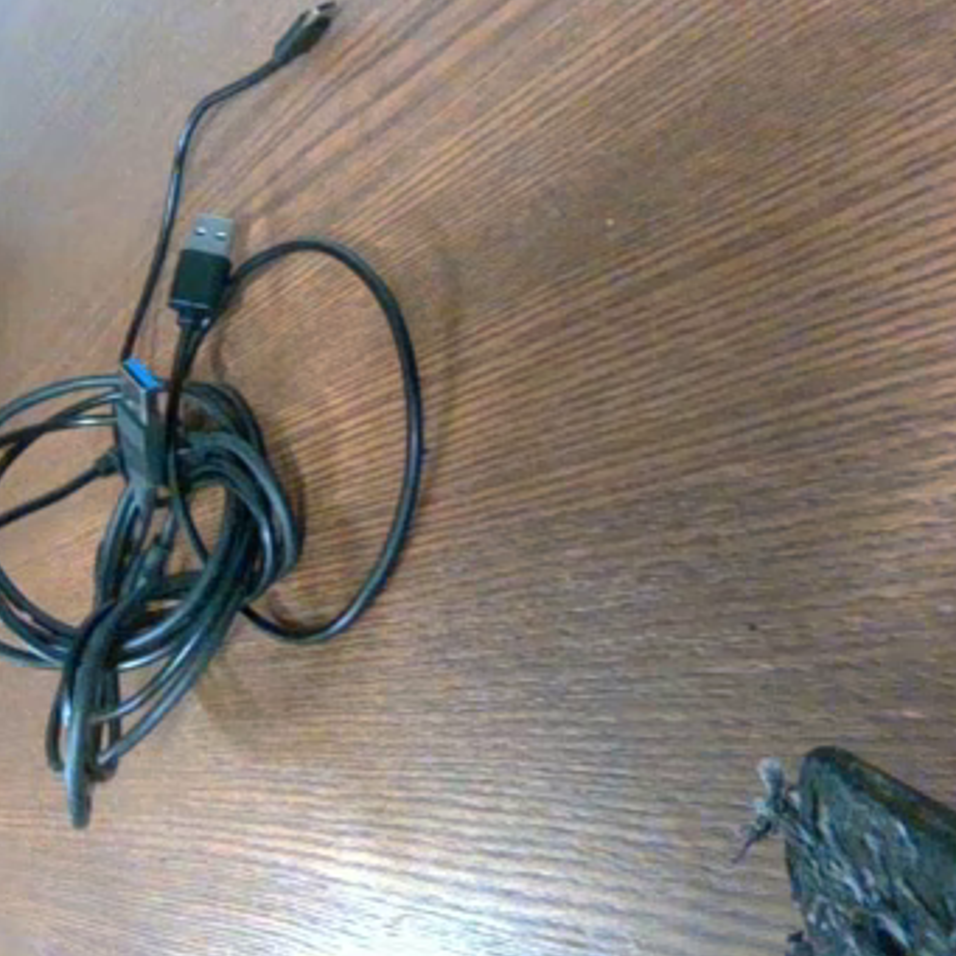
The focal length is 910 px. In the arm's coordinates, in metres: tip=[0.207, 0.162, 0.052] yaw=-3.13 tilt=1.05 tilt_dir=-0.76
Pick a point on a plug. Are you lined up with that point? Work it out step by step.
Plug: at (309, 29)
Spot straight below the gripper: (726, 748)
Gap right in the image ~ -0.109 m
Gap up in the image ~ 0.185 m
Image right, in the arm's axes = (cos(yaw), sin(yaw)) = (cos(-3.13), sin(-3.13)) = (-1.000, -0.012)
Image up, in the arm's axes = (-sin(yaw), cos(yaw)) = (0.012, -1.000)
Move = gap right * image right + gap up * image up = -0.109 * (-1.000, -0.012) + 0.185 * (0.012, -1.000) = (0.111, -0.184) m
Goal = tip + move = (0.207, 0.162) + (0.111, -0.184) = (0.318, -0.022) m
Length of the move = sqrt(0.111**2 + (-0.184)**2) = 0.215 m
Lined up (within 0.02 m)? 0.215 >= 0.02, so no
